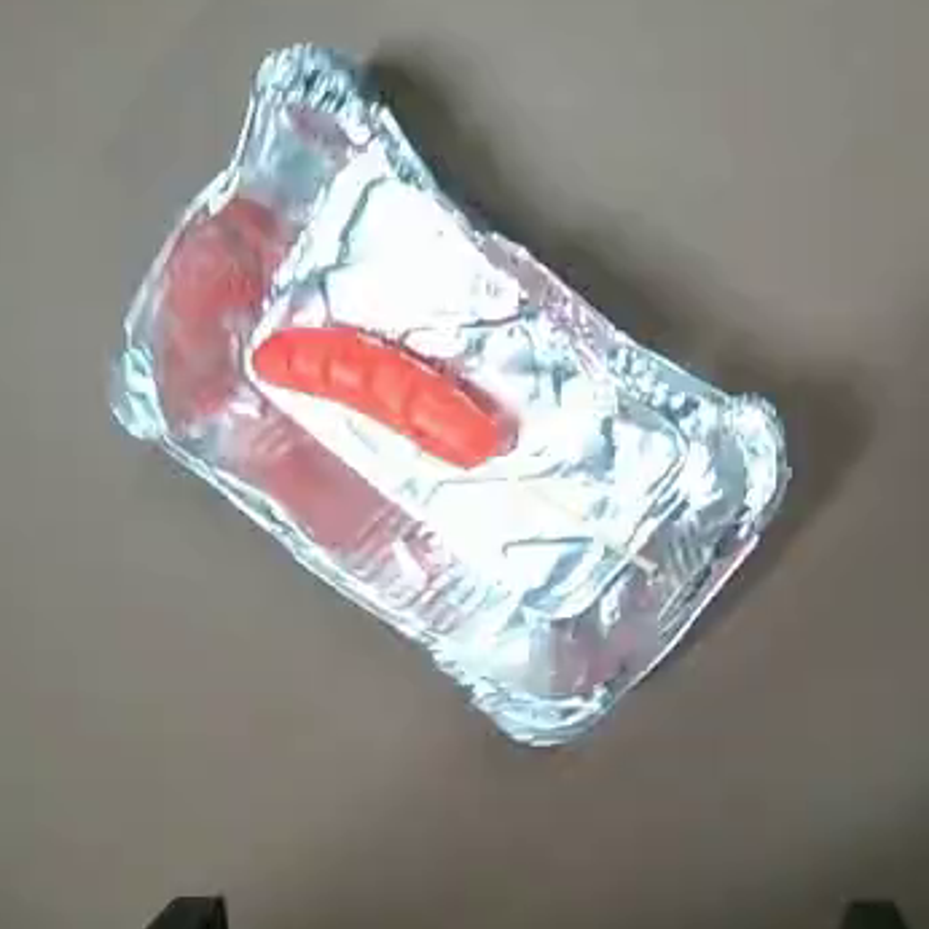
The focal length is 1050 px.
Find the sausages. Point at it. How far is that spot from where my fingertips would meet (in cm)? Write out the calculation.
Where the fingertips would meet: pixel (542, 916), depth ≈ 15.6 cm
Sausages: pixel (374, 396), depth ≈ 40.0 cm
Ahead = object depth - fingertip depth = 40.0 - 15.6 = 24.4 cm
Right of the fingertips ≈ -7.8 cm
Down from the fingertips ≈ -12.1 cm
Total distance = sqrt(ahead^2 + right^2 + down^2) = sqrt(24.4^2 + (-7.8)^2 + (-12.1)^2) = 28.3 cm
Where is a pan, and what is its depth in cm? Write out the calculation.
Position in the image: (621, 495)
Edges: (188, 205), (696, 618)
Apparent size = sqrt((696 - 188)^2 + (618 - 205)^2) = 655 px
True size ≈ 23.1 cm
Depth = focal length * true size / apparent size = 1050 * 23.1 / 655 = 37.0 cm
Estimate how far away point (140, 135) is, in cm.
39.5
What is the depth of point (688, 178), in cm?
36.7
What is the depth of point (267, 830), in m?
0.49
